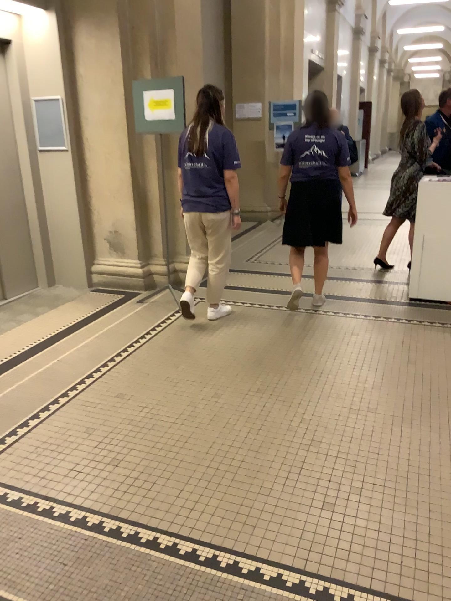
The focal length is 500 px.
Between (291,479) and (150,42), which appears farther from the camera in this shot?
(150,42)

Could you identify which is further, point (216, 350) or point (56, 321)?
point (56, 321)

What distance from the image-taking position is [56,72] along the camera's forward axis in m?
4.42

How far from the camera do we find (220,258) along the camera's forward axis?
3.81 metres

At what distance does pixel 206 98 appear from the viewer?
3.48 m

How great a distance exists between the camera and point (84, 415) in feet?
8.79

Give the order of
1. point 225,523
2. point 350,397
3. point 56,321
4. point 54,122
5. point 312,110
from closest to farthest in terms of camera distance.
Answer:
1. point 225,523
2. point 350,397
3. point 312,110
4. point 56,321
5. point 54,122

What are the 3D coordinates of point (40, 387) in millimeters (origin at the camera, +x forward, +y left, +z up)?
(2994, 1102, -559)

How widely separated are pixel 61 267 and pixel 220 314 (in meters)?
1.88

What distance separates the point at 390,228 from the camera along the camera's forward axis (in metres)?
4.80

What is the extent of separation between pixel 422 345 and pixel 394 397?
82 cm

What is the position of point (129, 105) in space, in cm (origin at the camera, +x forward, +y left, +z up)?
(433, 82, 163)

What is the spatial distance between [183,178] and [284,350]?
1417mm

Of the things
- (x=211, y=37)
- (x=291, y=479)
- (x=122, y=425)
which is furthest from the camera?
(x=211, y=37)

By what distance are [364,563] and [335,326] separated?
222 cm

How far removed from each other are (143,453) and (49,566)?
2.21 ft

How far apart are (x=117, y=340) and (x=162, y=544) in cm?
198

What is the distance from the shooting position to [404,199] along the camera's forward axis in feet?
15.7

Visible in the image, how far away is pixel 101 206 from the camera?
4.75m

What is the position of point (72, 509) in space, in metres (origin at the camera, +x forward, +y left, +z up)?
(2.02, 0.61, -0.87)

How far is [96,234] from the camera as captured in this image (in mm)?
4844

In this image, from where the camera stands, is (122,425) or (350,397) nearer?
(122,425)

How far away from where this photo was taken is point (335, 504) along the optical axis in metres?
2.00
